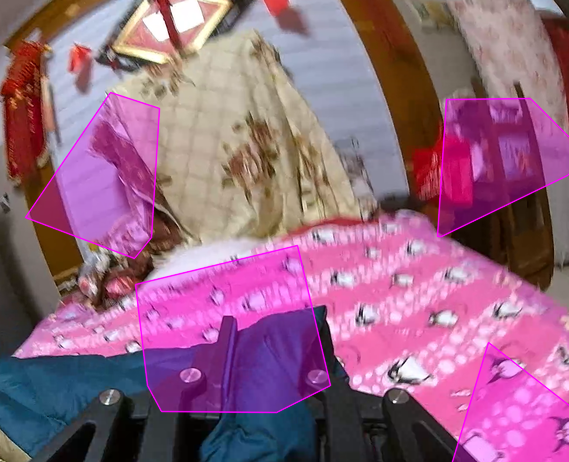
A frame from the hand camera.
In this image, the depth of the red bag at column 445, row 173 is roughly 90 centimeters.
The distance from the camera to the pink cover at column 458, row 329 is 28 centimeters.
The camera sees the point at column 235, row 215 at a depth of 106 centimeters.
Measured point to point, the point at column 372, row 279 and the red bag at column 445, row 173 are 72 centimeters apart.
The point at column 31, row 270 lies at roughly 111 centimeters from the camera.
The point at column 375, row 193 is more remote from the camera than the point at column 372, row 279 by 73 centimeters.
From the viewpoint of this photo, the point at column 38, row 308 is 117 centimeters away.
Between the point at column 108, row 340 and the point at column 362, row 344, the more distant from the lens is the point at column 108, row 340.
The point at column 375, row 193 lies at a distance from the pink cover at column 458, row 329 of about 100 centimeters.
